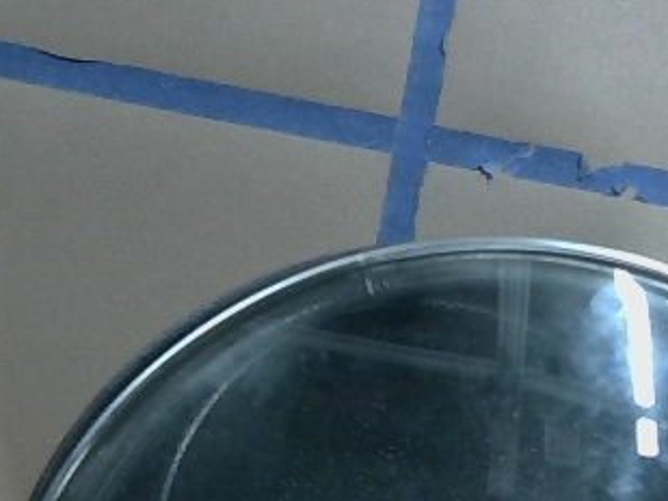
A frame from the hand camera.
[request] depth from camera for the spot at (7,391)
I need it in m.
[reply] Approx. 0.286 m
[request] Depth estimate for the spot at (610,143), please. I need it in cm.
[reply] Approx. 28.1 cm
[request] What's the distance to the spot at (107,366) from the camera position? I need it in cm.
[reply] Approx. 28.5 cm
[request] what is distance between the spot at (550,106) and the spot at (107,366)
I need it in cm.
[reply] Approx. 14.3 cm
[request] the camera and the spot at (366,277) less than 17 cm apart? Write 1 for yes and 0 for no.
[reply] 0
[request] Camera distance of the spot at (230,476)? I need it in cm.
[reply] Approx. 22.2 cm
